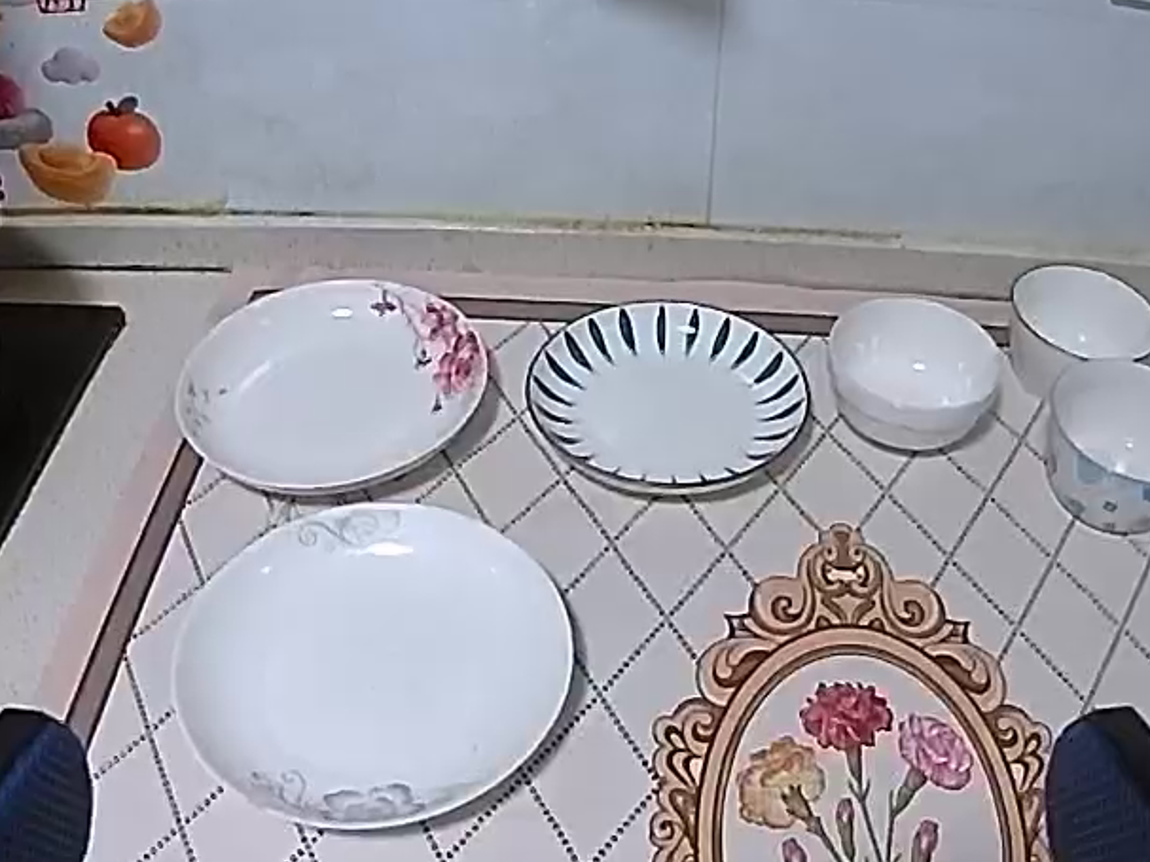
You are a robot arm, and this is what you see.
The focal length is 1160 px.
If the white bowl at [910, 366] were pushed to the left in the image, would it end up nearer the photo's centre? yes
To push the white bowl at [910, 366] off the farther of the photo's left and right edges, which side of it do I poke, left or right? right
